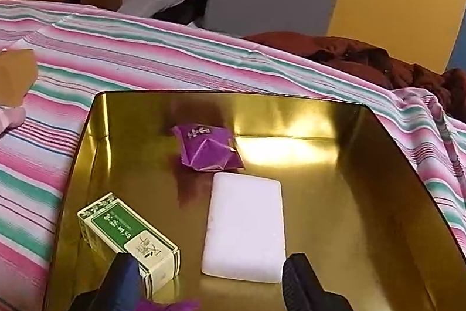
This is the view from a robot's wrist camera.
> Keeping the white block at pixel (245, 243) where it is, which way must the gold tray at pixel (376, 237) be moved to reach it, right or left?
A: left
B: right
A: left
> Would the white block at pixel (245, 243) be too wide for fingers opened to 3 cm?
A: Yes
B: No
A: Yes
